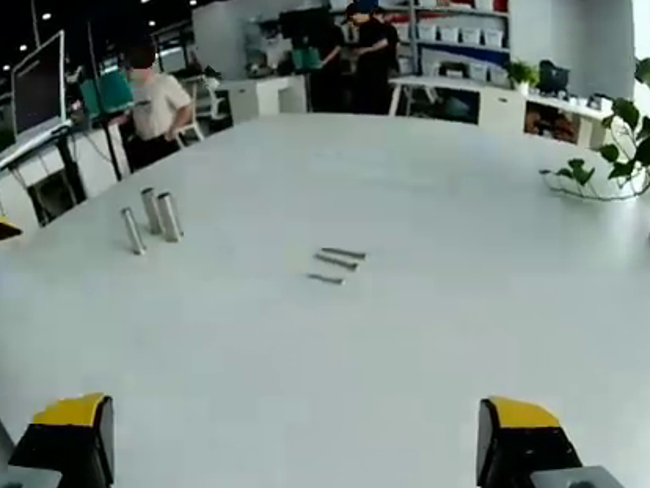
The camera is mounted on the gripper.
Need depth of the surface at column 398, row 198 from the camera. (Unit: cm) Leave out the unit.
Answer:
43.7
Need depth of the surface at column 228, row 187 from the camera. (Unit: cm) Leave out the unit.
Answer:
49.2
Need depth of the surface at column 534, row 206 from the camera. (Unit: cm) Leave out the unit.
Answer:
41.9
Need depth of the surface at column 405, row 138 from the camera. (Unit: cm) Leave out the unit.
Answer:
65.6
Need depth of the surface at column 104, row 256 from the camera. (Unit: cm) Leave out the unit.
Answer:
35.2
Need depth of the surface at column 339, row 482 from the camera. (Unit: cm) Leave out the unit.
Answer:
15.8
